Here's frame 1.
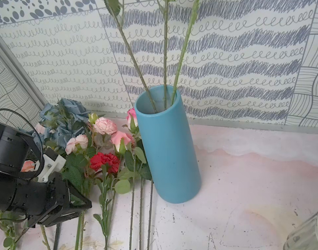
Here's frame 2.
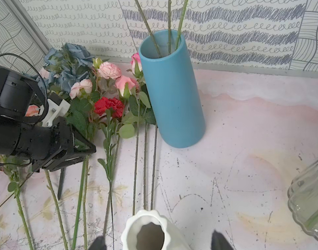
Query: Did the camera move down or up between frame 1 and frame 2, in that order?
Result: down
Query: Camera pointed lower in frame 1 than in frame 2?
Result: no
